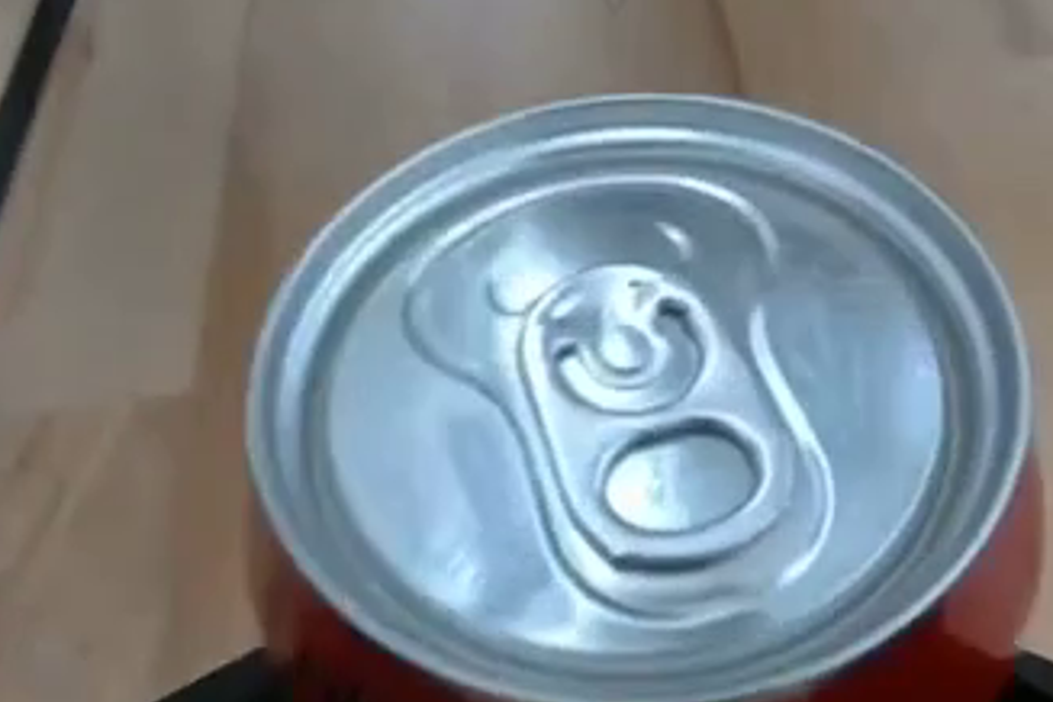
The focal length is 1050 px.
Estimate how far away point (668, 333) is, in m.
0.083
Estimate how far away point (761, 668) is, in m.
0.070
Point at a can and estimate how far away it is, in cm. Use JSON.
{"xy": [648, 471], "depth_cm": 7.8}
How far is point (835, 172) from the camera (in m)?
0.090
